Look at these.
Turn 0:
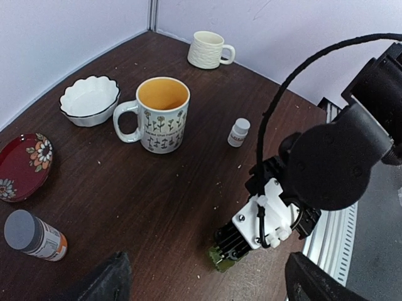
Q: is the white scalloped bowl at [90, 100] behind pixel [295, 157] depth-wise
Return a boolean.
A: true
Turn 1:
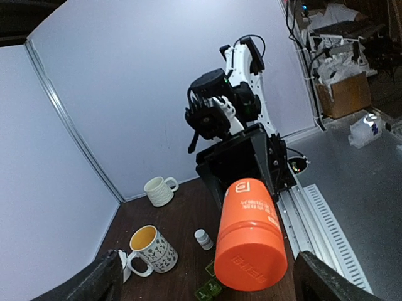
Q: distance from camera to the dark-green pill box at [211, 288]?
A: about 16.1 in
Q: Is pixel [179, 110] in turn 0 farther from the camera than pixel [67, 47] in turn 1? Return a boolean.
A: false
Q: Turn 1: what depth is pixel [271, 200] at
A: about 7.6 in
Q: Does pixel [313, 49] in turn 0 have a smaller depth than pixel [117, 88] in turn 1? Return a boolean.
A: true
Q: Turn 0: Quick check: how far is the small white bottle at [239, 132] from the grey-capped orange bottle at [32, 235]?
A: about 15.0 in
